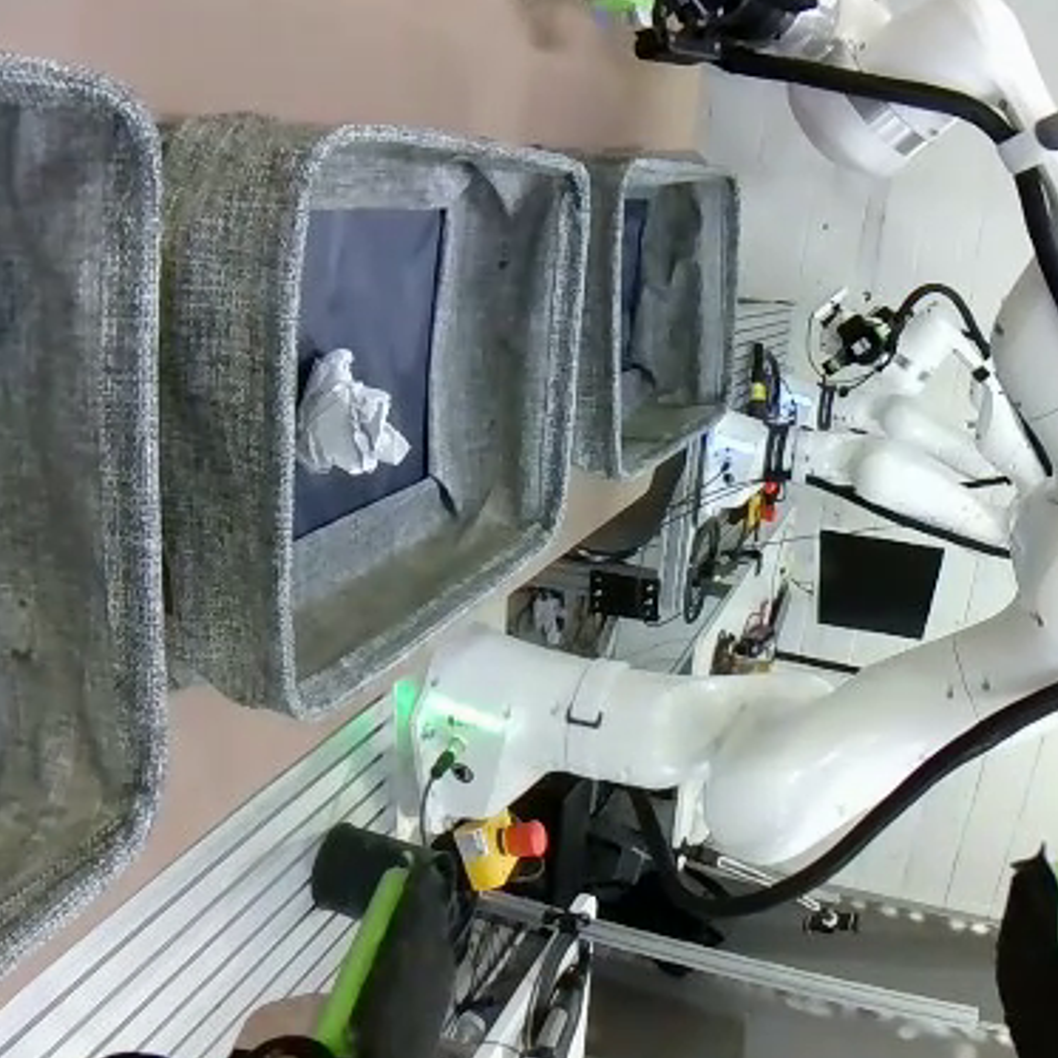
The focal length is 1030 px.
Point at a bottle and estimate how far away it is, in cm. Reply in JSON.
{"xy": [492, 843], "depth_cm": 104.5}
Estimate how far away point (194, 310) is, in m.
0.308
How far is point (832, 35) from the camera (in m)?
0.653
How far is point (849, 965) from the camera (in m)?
4.008
